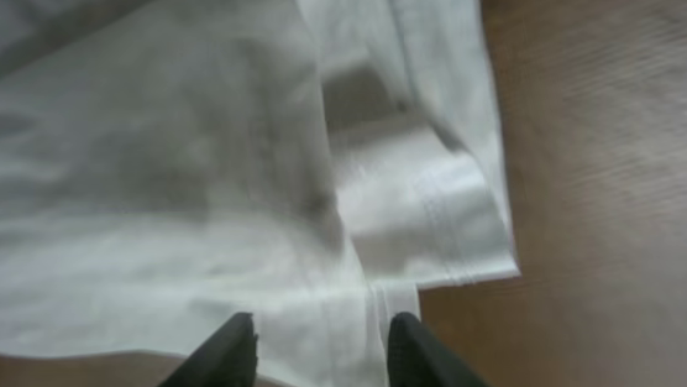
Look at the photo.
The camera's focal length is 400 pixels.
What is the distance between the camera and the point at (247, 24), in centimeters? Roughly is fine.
I'd say 10 centimetres.
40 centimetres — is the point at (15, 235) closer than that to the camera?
Yes
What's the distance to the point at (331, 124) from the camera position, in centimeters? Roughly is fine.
Maybe 12 centimetres.
